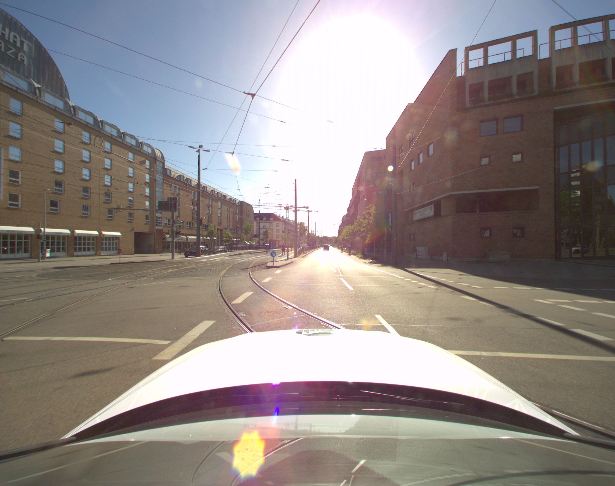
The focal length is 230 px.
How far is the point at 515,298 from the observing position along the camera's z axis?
6.94 meters

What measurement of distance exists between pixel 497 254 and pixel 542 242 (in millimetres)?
4131

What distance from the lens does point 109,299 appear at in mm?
7140

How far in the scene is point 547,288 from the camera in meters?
8.64

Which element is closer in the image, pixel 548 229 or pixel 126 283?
pixel 126 283

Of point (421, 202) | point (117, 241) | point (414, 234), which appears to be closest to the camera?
point (421, 202)

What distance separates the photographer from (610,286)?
906 centimetres

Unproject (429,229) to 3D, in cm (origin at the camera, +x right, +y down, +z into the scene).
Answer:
(1349, -138, 2629)

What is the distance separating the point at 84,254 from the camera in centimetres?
3491

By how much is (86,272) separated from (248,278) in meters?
12.1

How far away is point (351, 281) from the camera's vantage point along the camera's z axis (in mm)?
10621

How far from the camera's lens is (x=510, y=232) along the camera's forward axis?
20.5 m

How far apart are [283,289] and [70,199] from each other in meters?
42.3

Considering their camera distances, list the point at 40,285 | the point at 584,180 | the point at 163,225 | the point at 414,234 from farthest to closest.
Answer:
the point at 163,225, the point at 414,234, the point at 584,180, the point at 40,285

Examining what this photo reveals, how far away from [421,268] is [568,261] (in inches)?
508

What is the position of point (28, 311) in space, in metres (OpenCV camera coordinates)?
(-7.06, 1.73, 5.74)

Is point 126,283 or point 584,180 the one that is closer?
point 126,283

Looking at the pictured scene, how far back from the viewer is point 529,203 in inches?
841

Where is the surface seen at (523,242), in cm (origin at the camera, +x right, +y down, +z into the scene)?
(1860, 9, 2020)

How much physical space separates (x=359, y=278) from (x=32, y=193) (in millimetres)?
41781

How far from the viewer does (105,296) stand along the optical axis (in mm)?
7719

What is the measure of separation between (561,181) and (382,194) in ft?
95.9

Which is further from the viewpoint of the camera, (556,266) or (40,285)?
(556,266)
